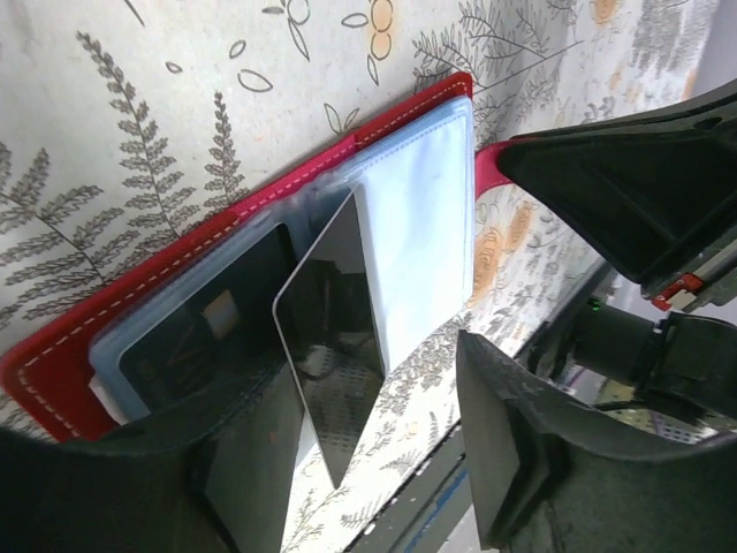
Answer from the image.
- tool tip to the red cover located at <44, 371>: 8.5 centimeters
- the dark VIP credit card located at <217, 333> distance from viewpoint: 11.9 centimeters
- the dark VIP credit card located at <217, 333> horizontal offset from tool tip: left: 3.9 centimeters
